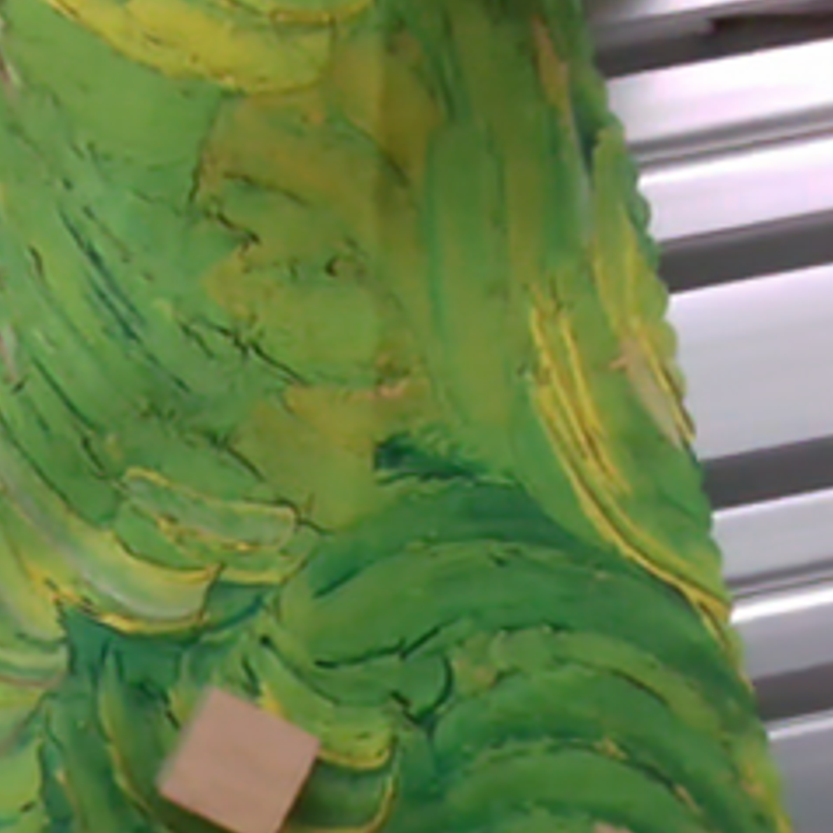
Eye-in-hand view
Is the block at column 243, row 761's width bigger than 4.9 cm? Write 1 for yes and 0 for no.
0
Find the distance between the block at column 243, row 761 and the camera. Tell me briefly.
Looks like 25.7 cm.
